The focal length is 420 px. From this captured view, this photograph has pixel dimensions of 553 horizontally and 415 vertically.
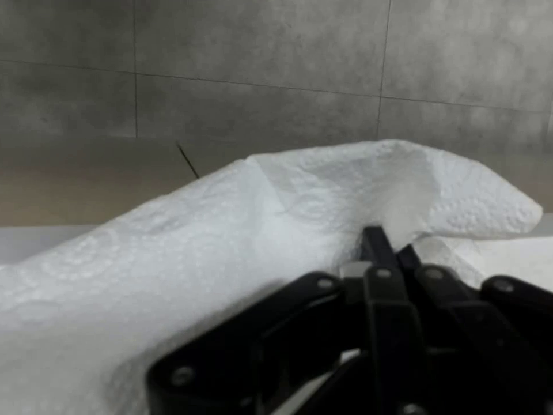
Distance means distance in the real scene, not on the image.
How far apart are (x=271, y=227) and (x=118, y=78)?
89.4cm

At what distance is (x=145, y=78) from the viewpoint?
37.22 inches

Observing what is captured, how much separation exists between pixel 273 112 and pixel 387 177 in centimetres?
90.3

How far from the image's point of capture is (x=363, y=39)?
104.1cm

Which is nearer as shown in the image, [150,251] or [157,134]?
[150,251]

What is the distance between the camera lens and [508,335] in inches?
3.51

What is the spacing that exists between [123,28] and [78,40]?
92 millimetres

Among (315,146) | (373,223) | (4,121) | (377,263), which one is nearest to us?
(377,263)

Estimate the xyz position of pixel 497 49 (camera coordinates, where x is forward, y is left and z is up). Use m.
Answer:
(1.147, -0.622, 0.446)

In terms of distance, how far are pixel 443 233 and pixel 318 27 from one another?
0.963 metres

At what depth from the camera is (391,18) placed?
1.049m

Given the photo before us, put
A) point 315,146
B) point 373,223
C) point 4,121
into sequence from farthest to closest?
point 315,146
point 4,121
point 373,223

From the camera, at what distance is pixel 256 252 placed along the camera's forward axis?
0.152m

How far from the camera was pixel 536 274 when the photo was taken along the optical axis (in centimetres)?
19.3

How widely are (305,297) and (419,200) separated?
64 mm

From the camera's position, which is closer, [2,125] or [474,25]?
[2,125]

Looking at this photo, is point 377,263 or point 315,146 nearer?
point 377,263

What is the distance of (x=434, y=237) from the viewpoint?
6.10 inches

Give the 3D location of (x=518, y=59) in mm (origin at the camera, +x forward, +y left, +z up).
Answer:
(1173, -698, 430)

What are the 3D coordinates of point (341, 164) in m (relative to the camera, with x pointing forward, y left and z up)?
(0.152, -0.024, 0.016)

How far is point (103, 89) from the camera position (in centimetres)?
93.4

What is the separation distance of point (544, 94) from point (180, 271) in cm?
141.9

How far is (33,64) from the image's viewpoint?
897 mm
